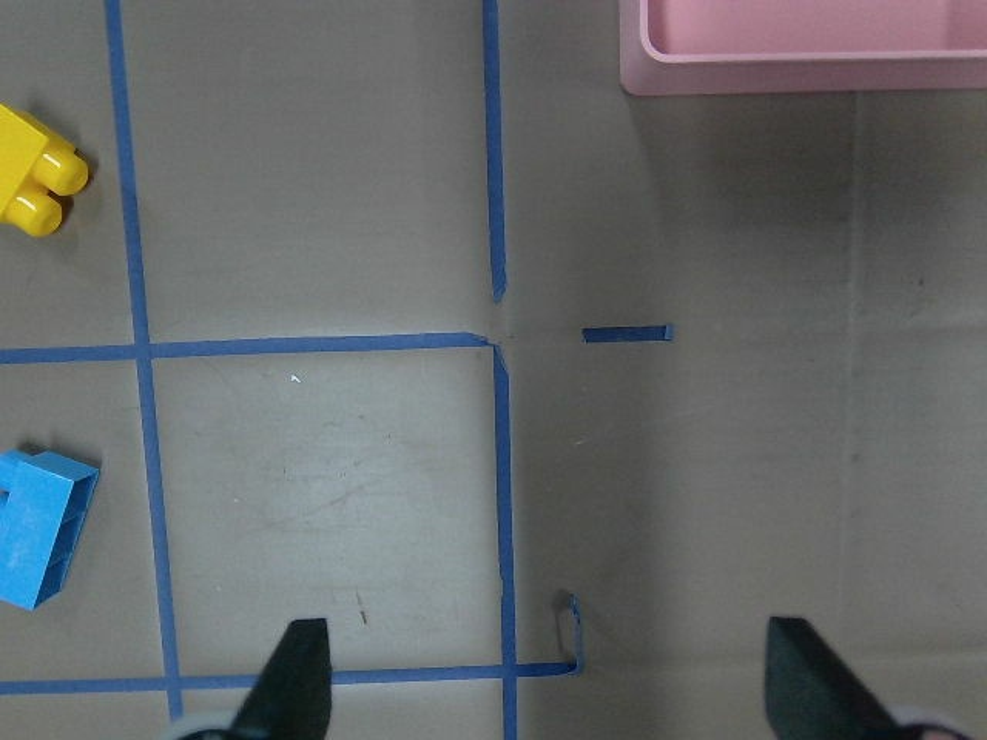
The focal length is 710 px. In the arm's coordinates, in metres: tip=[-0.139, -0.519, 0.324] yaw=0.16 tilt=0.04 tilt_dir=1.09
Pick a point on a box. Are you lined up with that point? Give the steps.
Box: at (802, 70)
Spot straight below the gripper: (507, 419)
Error right in the image ≈ 0.164 m
Error up in the image ≈ 0.200 m
Image right, in the arm's axes = (cos(yaw), sin(yaw)) = (cos(0.16), sin(0.16)) = (0.987, 0.159)
Image up, in the arm's axes = (-sin(yaw), cos(yaw)) = (-0.159, 0.987)
Move = error right * image right + error up * image up = 0.164 * (0.987, 0.159) + 0.200 * (-0.159, 0.987) = (0.130, 0.223) m
New position = tip + move = (-0.139, -0.519) + (0.130, 0.223) = (-0.009, -0.296) m
Distance to move = sqrt(0.130^2 + 0.223^2) = 0.258 m
Lined up (within 0.02 m)? 0.258 >= 0.02, so no
